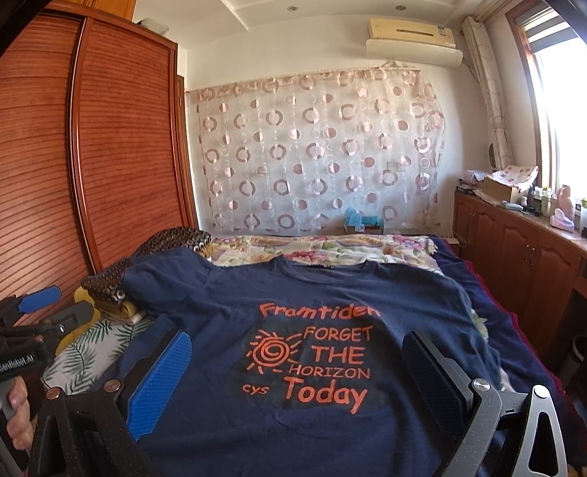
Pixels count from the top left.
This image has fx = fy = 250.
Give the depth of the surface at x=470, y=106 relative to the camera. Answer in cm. It's roughly 164cm from the lens.
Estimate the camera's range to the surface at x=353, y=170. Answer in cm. Looks like 203cm.
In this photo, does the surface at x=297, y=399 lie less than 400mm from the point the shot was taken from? Yes
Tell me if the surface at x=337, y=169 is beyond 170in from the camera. No
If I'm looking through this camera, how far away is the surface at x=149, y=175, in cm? The depth is 105cm.
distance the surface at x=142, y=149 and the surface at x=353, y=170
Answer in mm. Close to 1614mm.
